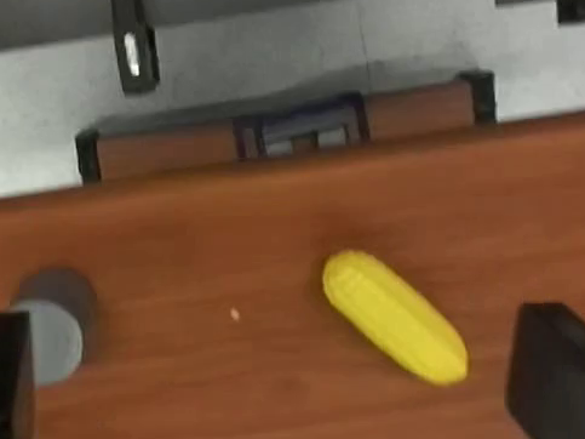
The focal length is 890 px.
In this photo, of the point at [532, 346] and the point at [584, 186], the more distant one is the point at [584, 186].
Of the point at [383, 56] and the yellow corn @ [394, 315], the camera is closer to the yellow corn @ [394, 315].
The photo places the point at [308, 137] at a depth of 110.5 centimeters.
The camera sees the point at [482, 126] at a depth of 47.3 centimeters.
